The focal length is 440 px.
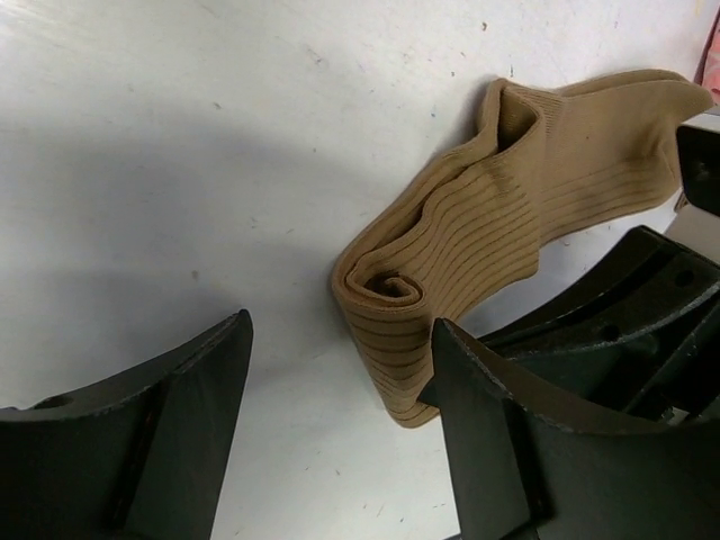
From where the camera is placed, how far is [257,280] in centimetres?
15.1

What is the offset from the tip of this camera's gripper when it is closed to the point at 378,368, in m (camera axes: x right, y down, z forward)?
(0.014, 0.019, 0.021)

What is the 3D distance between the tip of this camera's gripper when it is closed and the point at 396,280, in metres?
0.033

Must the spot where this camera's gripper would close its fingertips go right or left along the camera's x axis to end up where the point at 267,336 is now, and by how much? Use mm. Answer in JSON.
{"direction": "left", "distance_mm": 27}

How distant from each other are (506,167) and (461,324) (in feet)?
0.281

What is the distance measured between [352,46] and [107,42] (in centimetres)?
7.1

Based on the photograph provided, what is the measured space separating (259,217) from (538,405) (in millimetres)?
102

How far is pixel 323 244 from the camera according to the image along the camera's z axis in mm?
162

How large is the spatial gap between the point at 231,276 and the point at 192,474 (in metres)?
0.064

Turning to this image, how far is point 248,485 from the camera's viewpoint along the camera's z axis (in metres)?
0.180

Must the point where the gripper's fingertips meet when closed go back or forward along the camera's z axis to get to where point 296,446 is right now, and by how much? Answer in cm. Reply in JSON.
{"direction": "forward", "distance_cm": 4.0}

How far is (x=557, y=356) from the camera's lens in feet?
0.573

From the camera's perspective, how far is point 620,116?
0.747 ft

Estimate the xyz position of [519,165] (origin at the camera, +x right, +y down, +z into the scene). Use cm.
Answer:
(6.7, -4.5, 18.3)

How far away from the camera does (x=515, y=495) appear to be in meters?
0.070

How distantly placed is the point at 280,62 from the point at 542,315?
5.81 inches

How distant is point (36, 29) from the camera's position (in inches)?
3.83

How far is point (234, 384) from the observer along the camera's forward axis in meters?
0.128

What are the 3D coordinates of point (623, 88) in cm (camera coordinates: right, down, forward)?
(13.4, -9.3, 21.9)

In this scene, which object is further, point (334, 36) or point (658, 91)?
point (658, 91)

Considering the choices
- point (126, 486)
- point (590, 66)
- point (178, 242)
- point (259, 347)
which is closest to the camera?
point (126, 486)

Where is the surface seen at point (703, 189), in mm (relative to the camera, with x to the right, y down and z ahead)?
(148, -36, 187)

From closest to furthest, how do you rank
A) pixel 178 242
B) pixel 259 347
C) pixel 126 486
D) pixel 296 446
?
pixel 126 486 → pixel 178 242 → pixel 259 347 → pixel 296 446

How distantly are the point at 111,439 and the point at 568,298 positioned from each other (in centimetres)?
18.4

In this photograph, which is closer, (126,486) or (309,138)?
(126,486)

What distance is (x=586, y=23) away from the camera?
0.204m

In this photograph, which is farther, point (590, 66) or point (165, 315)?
point (590, 66)
